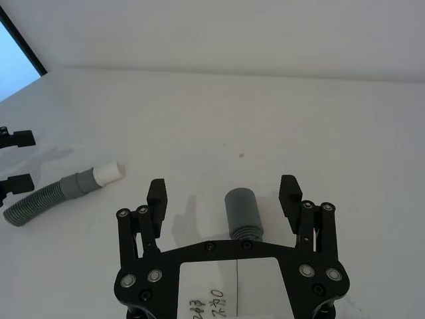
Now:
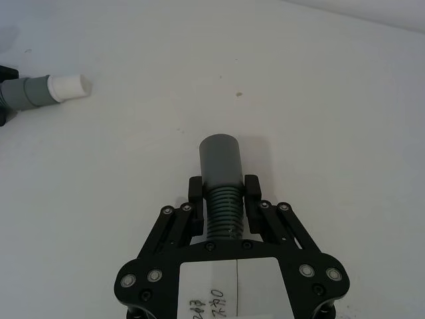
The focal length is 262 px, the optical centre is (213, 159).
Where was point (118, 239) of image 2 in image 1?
hidden
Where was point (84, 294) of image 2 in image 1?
out of view
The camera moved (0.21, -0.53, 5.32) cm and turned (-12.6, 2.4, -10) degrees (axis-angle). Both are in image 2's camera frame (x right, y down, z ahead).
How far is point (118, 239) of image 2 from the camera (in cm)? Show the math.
Same point in image 1: hidden, so can't triangulate
Estimated depth ≈ 16.6 cm
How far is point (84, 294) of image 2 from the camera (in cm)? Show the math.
Same point in image 1: out of view, so can't triangulate
Estimated depth ≈ 15.2 cm
